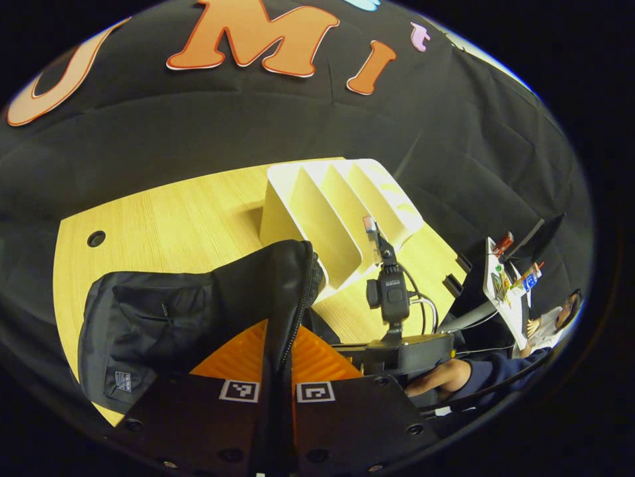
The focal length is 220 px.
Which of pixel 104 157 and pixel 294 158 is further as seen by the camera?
pixel 294 158

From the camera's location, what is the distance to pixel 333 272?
16.25 inches

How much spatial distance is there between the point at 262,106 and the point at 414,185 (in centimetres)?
105.0

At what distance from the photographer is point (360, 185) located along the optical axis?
50.7 cm

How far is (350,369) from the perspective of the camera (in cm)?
8.4

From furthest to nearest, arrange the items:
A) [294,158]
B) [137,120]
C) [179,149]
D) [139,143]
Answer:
[294,158], [179,149], [139,143], [137,120]

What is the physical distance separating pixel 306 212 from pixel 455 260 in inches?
23.90

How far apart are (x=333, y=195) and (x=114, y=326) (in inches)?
20.16

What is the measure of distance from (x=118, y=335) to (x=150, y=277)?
4.93 inches

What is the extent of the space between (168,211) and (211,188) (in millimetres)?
146

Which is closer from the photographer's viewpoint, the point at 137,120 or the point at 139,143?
the point at 137,120

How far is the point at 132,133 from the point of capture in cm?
27.5

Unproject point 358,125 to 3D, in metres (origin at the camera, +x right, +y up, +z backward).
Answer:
(0.178, 0.478, -0.689)

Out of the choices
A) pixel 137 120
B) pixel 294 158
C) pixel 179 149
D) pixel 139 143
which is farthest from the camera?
pixel 294 158

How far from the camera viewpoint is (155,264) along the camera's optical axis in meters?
0.326

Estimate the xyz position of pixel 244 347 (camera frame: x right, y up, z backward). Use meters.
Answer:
(-0.036, -0.066, -0.094)

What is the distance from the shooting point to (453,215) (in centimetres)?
110.2

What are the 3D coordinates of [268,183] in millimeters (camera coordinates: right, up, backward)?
(-82, 109, -347)

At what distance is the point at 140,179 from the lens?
391 millimetres

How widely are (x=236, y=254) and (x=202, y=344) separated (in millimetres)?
220

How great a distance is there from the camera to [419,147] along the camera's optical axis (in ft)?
3.228

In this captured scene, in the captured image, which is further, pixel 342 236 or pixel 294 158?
pixel 294 158

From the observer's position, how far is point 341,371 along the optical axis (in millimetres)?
82
